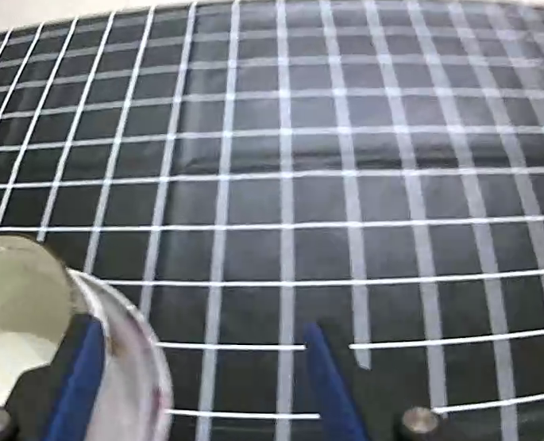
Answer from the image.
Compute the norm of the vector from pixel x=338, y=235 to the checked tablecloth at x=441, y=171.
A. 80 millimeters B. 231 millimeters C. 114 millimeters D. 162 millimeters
C
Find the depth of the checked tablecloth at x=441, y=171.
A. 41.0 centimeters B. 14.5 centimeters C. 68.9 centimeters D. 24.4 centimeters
A
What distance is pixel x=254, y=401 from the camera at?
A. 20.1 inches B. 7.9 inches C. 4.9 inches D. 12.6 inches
D
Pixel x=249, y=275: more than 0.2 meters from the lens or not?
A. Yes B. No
A
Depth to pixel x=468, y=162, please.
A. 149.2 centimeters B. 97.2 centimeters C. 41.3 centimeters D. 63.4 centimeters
C
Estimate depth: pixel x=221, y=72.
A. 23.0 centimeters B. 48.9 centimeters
B
